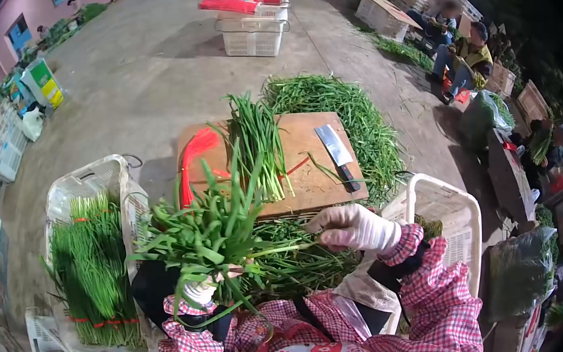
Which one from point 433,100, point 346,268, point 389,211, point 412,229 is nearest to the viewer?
point 412,229

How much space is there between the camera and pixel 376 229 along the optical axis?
0.283 m

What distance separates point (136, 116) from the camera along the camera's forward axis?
1021 mm

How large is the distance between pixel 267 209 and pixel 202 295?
35.3cm

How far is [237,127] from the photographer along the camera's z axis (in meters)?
0.708

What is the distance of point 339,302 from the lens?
45.2 centimetres

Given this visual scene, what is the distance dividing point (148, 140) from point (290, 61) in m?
1.132

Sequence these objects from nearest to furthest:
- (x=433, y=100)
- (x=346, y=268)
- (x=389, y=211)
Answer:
1. (x=346, y=268)
2. (x=389, y=211)
3. (x=433, y=100)

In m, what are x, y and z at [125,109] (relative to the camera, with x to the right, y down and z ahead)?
(-0.928, -0.409, 0.973)

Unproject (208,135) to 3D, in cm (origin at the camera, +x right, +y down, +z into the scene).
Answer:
(-24.5, -13.9, 67.7)

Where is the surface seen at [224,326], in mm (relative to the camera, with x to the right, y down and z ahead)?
(-100, 273, 305)

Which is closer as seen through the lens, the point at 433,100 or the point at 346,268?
the point at 346,268

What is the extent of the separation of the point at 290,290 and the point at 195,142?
58.2cm

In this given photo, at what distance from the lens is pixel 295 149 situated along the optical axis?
71.5cm

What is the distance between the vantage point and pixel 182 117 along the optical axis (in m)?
1.101

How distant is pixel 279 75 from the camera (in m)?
1.333

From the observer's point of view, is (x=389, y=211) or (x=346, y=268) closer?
(x=346, y=268)

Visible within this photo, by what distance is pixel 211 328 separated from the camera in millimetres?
293

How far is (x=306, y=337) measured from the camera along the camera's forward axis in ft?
1.123

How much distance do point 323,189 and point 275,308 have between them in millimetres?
387

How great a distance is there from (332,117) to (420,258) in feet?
2.121

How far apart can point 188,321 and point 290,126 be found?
0.672 m
